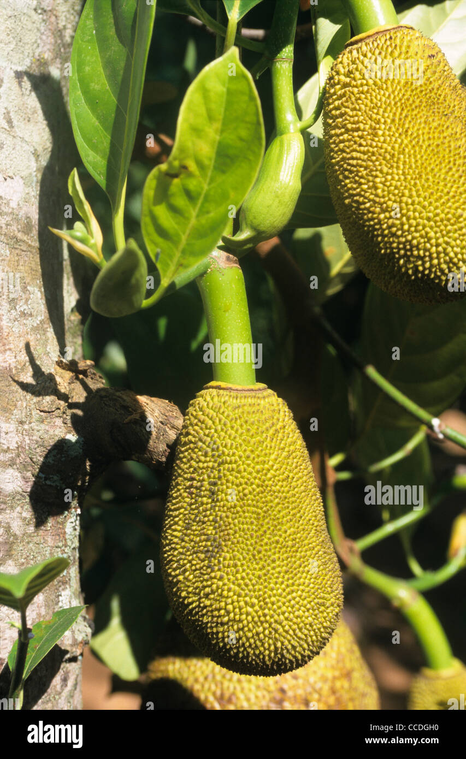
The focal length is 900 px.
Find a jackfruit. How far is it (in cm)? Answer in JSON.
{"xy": [247, 534], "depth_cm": 73.1}
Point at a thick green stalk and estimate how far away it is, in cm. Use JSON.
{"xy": [228, 320], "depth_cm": 79.7}
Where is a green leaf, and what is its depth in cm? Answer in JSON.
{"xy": [202, 169], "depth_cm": 67.7}
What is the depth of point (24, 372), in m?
0.82
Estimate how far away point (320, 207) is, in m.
0.90
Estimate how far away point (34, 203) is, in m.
0.85
